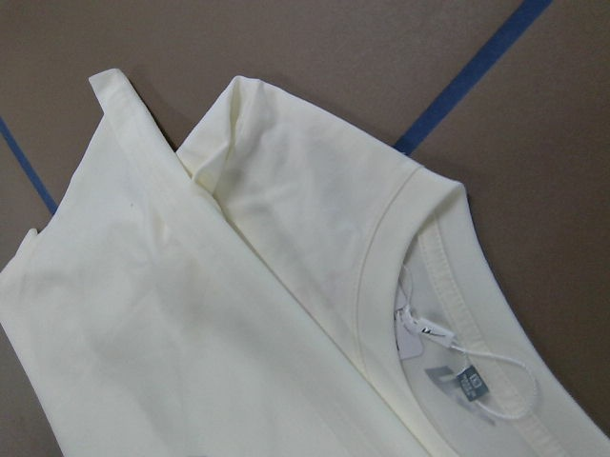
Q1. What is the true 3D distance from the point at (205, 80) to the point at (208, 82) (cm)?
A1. 0.3cm.

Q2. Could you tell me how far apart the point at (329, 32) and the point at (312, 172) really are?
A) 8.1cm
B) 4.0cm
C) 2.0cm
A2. A

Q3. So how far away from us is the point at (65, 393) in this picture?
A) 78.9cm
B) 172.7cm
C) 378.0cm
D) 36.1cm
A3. D

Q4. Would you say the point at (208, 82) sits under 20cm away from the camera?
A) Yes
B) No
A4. B

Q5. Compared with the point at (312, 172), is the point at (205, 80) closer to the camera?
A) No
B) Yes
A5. A

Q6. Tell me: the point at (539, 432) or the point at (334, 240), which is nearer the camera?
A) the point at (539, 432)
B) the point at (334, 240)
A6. A

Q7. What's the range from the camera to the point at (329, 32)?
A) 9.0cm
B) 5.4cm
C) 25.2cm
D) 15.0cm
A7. C

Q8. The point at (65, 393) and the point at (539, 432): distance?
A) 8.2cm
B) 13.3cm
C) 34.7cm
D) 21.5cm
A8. C

